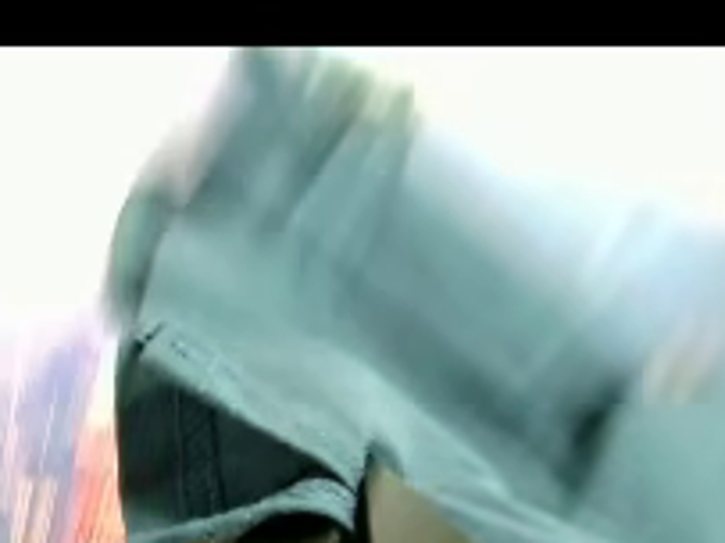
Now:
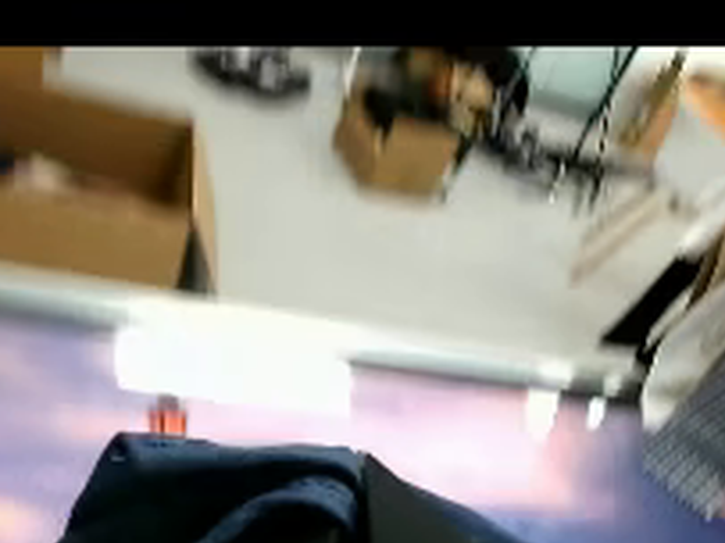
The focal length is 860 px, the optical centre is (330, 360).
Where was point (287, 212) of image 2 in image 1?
out of view
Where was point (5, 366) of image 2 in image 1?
out of view
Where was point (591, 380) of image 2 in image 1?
out of view
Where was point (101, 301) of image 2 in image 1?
out of view
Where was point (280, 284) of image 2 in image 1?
out of view
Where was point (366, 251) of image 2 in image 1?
out of view
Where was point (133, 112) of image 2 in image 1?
out of view
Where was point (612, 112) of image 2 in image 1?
out of view
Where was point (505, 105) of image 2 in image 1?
out of view
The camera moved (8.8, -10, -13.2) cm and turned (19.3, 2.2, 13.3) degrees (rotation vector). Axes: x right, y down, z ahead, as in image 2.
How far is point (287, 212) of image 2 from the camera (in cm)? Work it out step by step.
Match in image 1: out of view, so can't triangulate
Depth: about 295.5 cm
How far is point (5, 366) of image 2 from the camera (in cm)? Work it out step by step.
Match in image 1: out of view, so can't triangulate
Depth: about 93.7 cm
